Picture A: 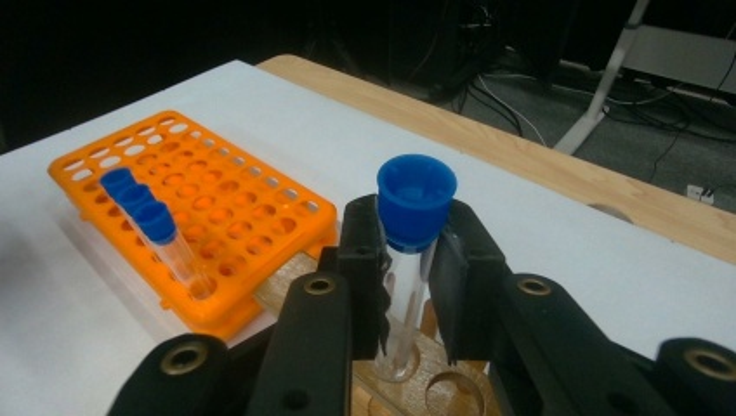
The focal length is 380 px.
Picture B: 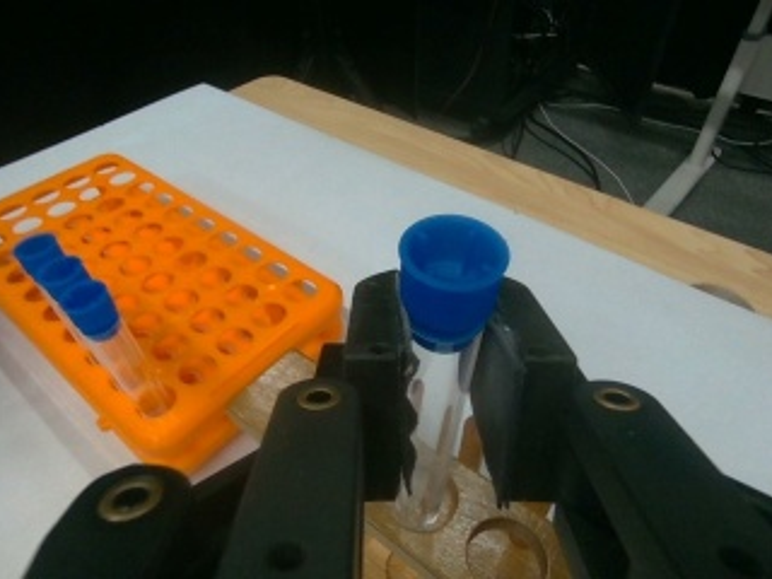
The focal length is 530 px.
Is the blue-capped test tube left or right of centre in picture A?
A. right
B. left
B. left
